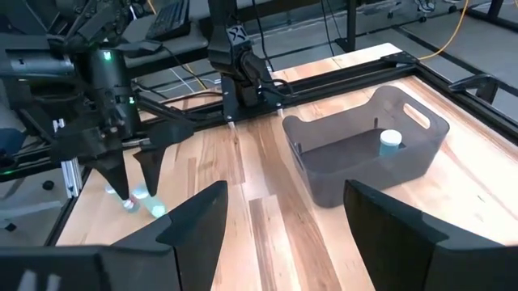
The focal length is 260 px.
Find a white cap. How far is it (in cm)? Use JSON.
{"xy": [391, 137], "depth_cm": 35.3}
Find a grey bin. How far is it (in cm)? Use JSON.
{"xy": [333, 141], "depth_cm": 45.7}
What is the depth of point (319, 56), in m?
2.520
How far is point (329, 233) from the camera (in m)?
0.337
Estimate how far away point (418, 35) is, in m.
2.538
